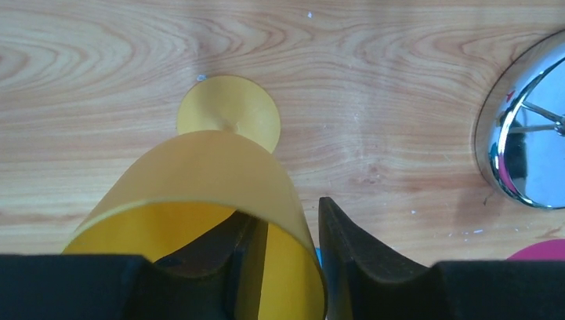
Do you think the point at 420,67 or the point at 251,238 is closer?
the point at 251,238

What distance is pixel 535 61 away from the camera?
22.8cm

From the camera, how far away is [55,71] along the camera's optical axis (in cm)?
22.6

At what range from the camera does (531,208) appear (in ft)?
0.975

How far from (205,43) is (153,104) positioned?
57 millimetres

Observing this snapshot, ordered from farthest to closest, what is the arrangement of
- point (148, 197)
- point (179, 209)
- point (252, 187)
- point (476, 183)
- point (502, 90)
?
1. point (476, 183)
2. point (502, 90)
3. point (179, 209)
4. point (252, 187)
5. point (148, 197)

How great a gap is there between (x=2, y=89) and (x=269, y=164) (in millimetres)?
207

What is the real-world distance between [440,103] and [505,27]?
2.58 inches

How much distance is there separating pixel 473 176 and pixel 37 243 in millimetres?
367

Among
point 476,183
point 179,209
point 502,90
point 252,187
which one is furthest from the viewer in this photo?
point 476,183

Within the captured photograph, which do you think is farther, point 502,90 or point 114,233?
point 502,90

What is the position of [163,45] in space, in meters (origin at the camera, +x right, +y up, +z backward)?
(-0.078, 0.075, -0.223)

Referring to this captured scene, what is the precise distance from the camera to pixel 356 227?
101 mm

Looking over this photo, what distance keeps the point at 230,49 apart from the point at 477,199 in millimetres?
241

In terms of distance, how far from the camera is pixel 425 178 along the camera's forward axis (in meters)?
0.278

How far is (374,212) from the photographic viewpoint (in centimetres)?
28.8

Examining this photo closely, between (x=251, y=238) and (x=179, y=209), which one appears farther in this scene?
(x=179, y=209)

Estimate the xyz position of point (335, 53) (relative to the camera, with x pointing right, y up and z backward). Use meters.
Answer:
(0.036, 0.073, -0.231)

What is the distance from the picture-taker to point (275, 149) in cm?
25.9

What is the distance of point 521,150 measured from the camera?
0.248 m

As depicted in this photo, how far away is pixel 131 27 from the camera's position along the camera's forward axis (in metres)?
0.218

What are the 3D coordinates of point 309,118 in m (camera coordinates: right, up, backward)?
(0.020, 0.031, -0.250)

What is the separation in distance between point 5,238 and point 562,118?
1.443 ft
